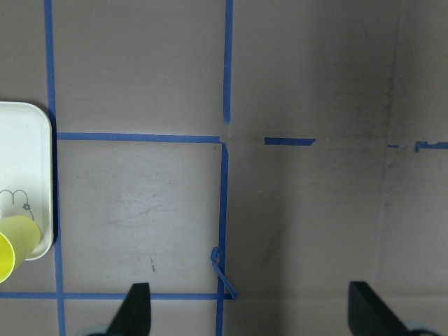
* **hand lateral shift for the cup:** 11 inches left
* **the cup forward distance from tips along the gripper's axis:** 10 inches
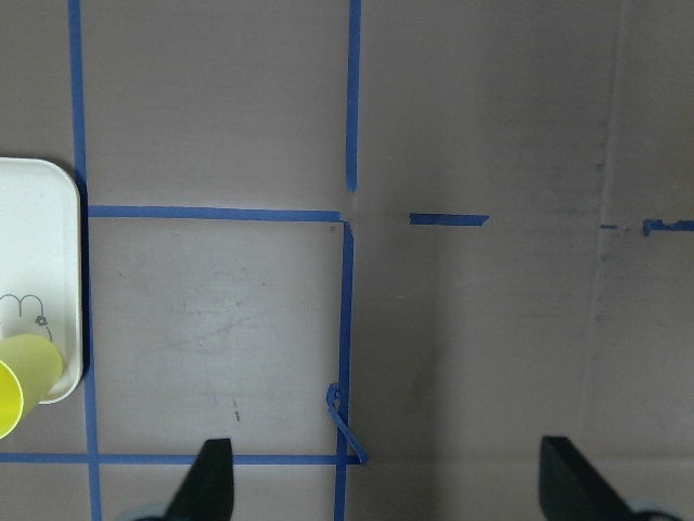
* **hand lateral shift for the cup:** 11 inches left
* **the cup forward distance from tips along the gripper's axis:** 10 inches
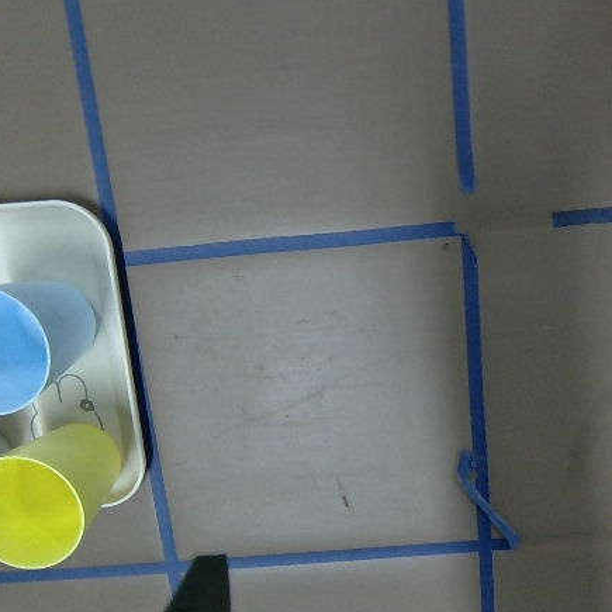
* **hand lateral shift for the cup at (2, 341):** 10 inches left
* **the cup at (2, 341) forward distance from tips along the gripper's axis:** 11 inches
